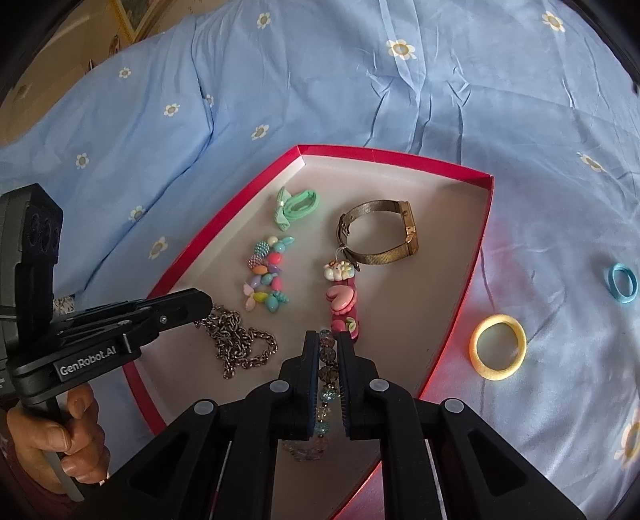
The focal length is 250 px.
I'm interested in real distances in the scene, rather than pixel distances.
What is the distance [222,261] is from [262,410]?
174mm

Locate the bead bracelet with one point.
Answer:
(326, 372)

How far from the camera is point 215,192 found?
1.173 ft

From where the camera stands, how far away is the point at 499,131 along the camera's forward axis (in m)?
0.21

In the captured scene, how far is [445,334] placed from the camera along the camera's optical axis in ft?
0.38

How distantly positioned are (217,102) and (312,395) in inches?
28.70

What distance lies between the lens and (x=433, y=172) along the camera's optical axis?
18.5 cm

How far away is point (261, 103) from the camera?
1.444 ft

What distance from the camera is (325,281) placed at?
0.554ft

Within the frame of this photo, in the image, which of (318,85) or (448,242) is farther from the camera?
(318,85)

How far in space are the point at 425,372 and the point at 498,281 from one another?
0.08 metres

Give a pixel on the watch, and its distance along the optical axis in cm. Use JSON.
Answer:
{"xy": [380, 236], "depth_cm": 17.7}

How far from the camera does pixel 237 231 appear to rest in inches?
9.10

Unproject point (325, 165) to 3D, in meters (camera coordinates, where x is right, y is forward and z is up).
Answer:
(0.001, 0.248, 0.118)

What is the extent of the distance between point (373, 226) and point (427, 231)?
42 mm

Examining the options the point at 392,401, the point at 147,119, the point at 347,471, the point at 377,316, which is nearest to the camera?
the point at 392,401

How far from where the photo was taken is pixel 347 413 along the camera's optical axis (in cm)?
7.1

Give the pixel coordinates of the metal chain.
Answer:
(236, 344)

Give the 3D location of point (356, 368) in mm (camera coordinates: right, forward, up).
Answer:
(13, 91, -36)

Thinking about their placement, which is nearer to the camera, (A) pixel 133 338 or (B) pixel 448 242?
(A) pixel 133 338
